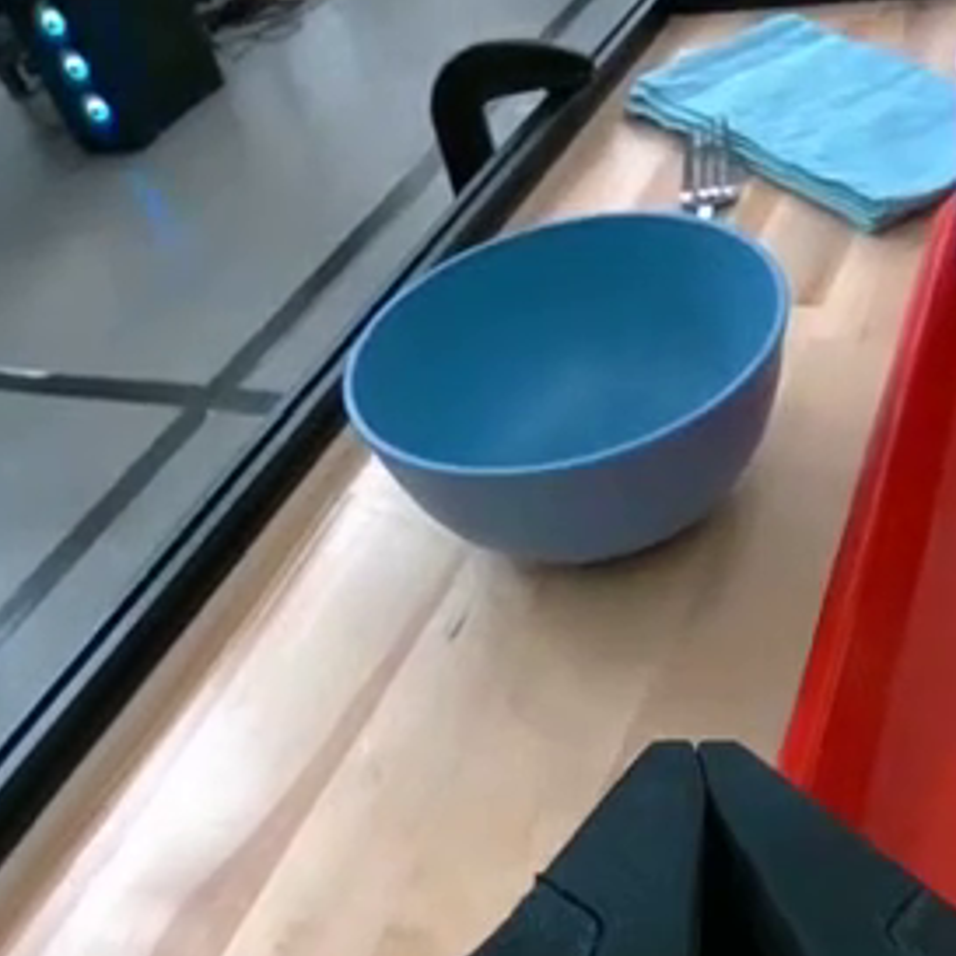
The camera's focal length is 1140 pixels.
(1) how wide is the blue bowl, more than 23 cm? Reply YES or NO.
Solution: NO
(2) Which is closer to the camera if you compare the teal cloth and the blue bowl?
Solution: the blue bowl
